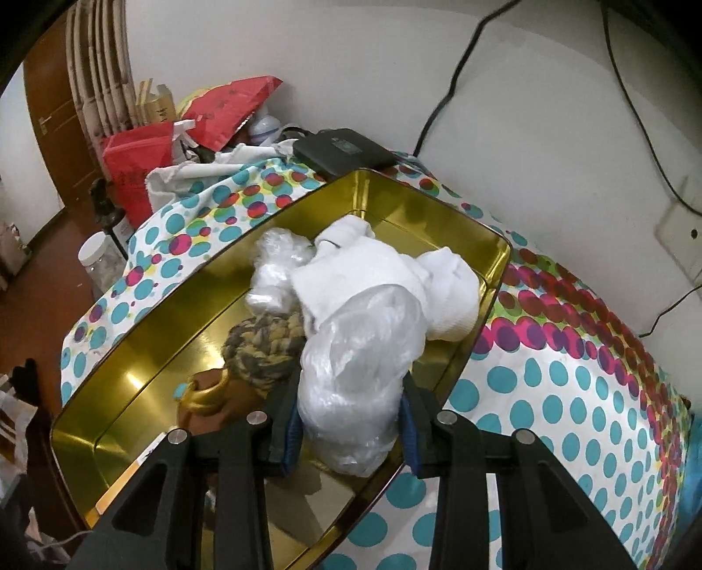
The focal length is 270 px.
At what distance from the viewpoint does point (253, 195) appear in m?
0.27

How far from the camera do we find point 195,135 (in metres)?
0.35

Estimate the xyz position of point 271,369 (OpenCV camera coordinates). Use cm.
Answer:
(-3.6, 3.3, 11.8)

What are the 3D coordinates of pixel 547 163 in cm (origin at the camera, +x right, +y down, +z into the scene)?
(21.0, -14.3, 20.4)

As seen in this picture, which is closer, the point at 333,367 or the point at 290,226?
the point at 333,367

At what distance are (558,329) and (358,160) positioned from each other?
291mm

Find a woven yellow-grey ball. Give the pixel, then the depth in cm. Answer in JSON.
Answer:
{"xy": [263, 342], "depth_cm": 12.4}

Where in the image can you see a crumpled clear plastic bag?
(359,364)

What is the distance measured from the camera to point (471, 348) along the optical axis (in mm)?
128

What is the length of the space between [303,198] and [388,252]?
0.337ft

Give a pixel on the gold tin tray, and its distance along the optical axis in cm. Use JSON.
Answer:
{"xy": [140, 333], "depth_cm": 12.7}

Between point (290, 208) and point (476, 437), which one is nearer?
point (476, 437)

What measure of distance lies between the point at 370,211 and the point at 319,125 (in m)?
0.26

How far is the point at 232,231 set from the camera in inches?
9.78

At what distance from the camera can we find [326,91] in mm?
334

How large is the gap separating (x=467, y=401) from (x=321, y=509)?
118 millimetres

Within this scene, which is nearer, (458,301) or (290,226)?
(458,301)

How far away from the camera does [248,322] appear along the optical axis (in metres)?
0.14

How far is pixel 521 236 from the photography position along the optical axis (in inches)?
10.93

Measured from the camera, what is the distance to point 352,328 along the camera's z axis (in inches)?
3.66
